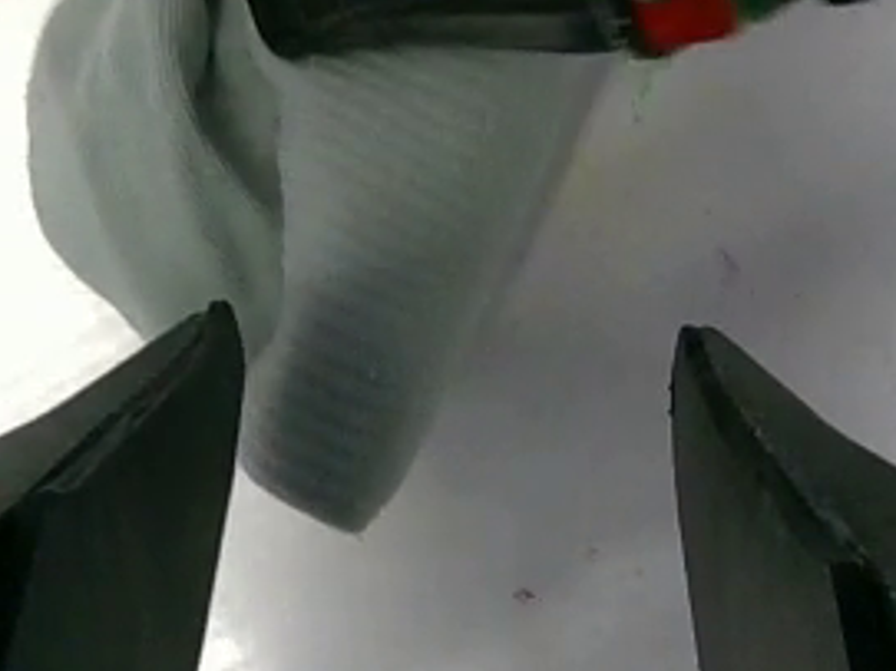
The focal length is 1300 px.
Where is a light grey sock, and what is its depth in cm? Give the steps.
Location: (348, 196)
Edge pixels: (37, 65), (490, 304)
Apparent size = √((490 − 37)² + (304 − 65)²) = 512 px
True size ≈ 7.0 cm
Depth = focal length × true size ÷ apparent size = 1300 × 7.0 ÷ 512 = 17.8 cm
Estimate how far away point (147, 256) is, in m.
0.172
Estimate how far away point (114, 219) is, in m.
0.171
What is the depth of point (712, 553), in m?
0.124
